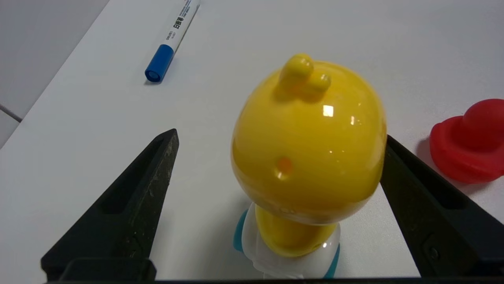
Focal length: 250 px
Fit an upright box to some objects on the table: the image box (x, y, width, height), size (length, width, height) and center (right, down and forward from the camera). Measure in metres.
- yellow duck figurine: [231, 54, 156, 224], [0.053, 0.046, 0.115], [0.020, 0.027, 0.107] m

